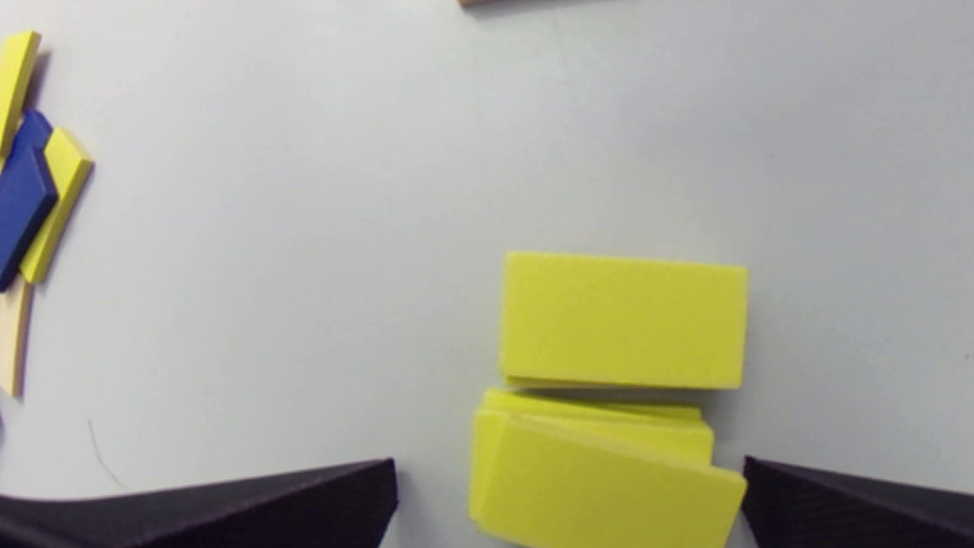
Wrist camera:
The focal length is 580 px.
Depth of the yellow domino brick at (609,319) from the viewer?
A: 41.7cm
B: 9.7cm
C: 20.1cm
B: 9.7cm
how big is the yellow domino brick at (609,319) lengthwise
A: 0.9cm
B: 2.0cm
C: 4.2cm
C: 4.2cm
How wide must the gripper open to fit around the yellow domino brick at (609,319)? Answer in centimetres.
2.1cm
